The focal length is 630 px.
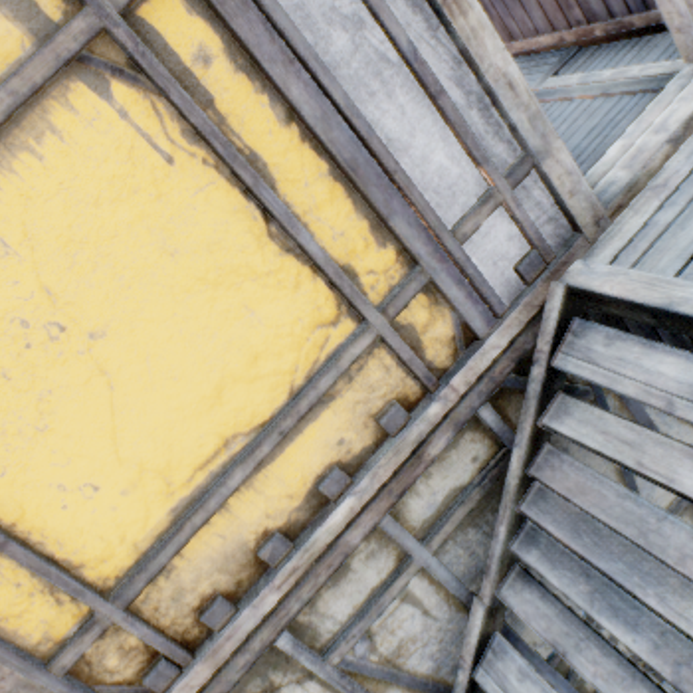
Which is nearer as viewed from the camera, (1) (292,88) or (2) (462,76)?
(1) (292,88)

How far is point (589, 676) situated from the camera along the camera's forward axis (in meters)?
3.15

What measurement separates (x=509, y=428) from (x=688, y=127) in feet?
6.24

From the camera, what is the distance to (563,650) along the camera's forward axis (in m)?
3.28

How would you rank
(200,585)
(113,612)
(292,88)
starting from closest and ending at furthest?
(292,88) → (113,612) → (200,585)

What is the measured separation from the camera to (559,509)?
3.39 meters

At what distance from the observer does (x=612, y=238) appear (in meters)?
3.34

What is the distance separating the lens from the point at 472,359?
335 centimetres

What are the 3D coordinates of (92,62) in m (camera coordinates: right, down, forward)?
(-0.96, -1.07, 2.19)

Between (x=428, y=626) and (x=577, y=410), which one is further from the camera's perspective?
(x=428, y=626)

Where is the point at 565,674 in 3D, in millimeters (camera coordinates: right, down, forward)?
(1355, 2058, 4443)

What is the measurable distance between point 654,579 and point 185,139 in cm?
268

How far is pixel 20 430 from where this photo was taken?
246 cm

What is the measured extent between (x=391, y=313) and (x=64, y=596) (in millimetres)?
1937

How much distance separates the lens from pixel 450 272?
3.16 meters

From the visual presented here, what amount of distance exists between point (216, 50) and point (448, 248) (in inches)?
55.9

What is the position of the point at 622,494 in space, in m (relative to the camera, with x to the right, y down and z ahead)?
(1.22, 0.64, 3.09)

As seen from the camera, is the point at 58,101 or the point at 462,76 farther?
the point at 462,76

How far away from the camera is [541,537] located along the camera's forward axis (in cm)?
351

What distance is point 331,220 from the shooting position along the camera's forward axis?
2829 mm

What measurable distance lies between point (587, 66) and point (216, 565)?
4480 mm

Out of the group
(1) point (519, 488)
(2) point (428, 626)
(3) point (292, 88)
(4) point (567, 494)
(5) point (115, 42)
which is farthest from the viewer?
(2) point (428, 626)

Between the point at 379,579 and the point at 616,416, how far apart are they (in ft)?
4.77
